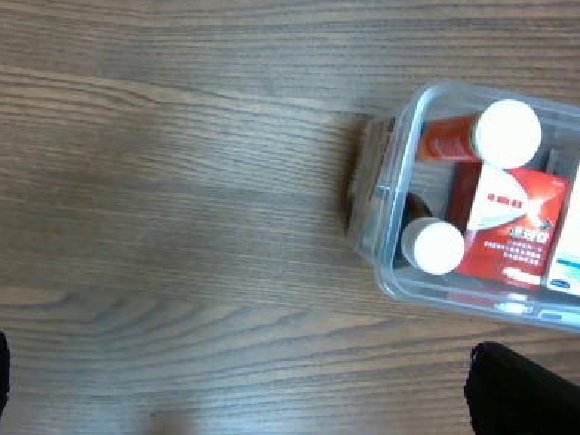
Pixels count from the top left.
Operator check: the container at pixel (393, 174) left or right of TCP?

Pretty sure it's right.

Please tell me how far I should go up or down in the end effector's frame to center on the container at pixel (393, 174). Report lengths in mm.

Move 48 mm down.

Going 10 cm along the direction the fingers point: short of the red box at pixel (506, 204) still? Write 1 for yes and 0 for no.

1

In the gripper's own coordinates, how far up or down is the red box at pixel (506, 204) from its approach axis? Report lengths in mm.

Shift 92 mm down.

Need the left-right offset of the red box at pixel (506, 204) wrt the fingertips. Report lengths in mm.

It comes to 197 mm right.

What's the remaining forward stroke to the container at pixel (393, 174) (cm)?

19.4 cm from the fingertips.

